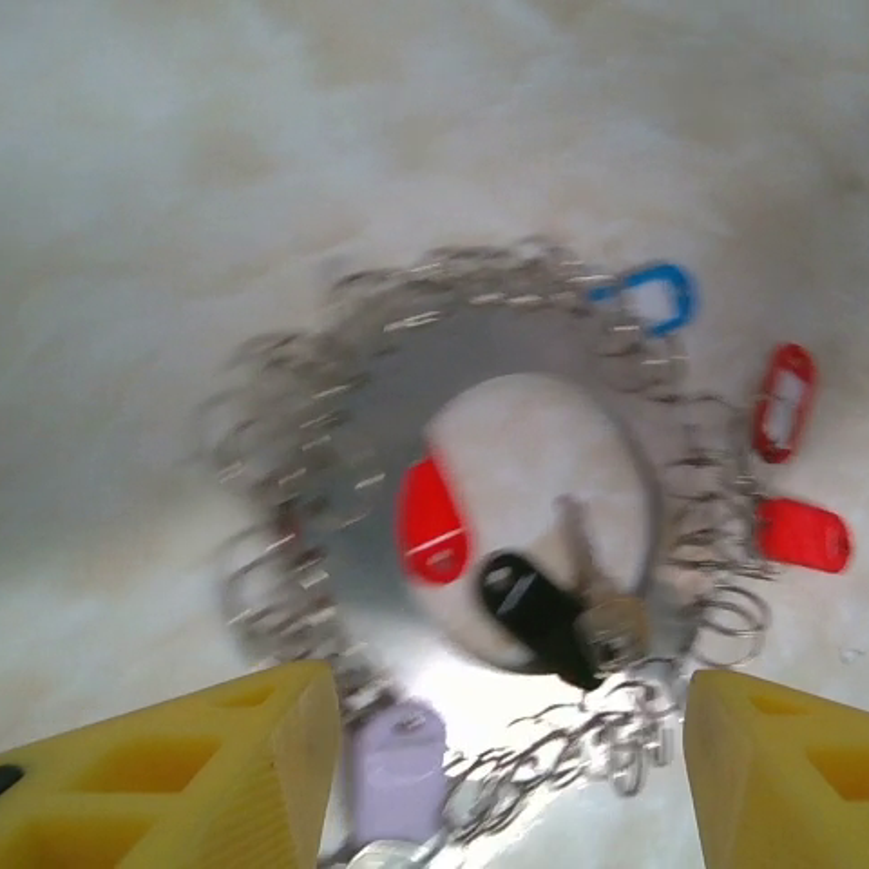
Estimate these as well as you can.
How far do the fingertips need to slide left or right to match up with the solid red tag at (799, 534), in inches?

4.0 inches right.

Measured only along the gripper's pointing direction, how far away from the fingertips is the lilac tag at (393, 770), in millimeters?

~56 millimeters.

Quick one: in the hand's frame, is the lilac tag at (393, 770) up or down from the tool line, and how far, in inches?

3.2 inches down.

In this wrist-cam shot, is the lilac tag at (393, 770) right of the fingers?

No.

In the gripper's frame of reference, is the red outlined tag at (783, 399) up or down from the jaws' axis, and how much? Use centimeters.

2.9 centimeters down.

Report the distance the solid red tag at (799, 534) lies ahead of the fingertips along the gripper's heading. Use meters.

~0.142 meters.

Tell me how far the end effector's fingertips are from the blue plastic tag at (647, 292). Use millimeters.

~176 millimeters.

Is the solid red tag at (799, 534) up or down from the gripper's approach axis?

Down.

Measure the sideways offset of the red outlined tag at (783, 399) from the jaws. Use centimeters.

9.9 centimeters right.

